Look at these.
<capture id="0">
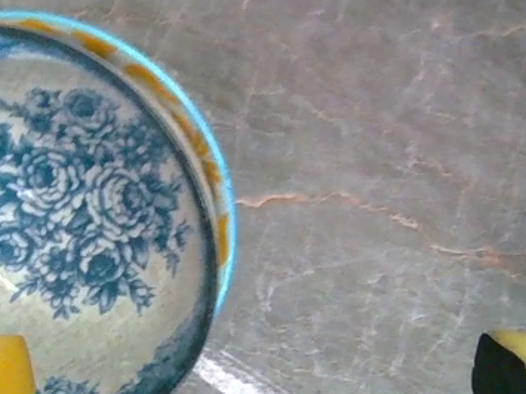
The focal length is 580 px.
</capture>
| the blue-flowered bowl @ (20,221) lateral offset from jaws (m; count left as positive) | +0.080 |
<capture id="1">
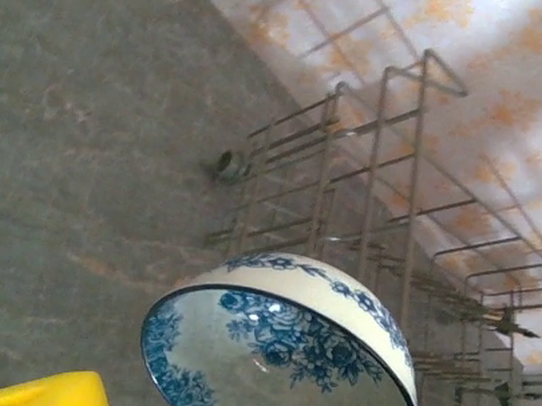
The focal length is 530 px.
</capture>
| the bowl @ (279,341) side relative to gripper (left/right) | left |
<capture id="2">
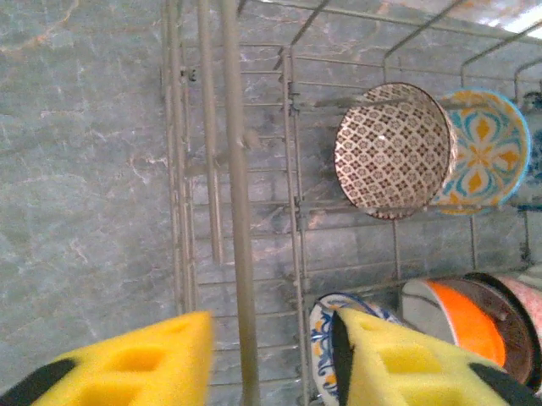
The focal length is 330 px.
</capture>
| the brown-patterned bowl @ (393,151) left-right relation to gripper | right |
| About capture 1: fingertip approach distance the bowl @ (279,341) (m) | 0.124 |
